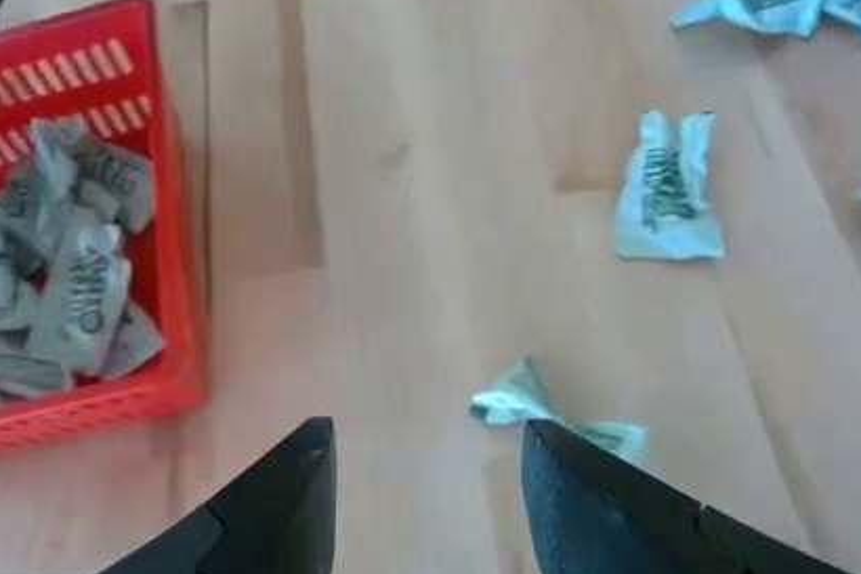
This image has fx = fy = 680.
How much should the hand move in the plane normal to the approach direction to point right at the shallow square red plastic bin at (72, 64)?
12.2 centimeters left, 6.3 centimeters up

Teleop check — nudging the hand 40 centimeters forward, would it still be short of the shallow square red plastic bin? (yes/no)
no

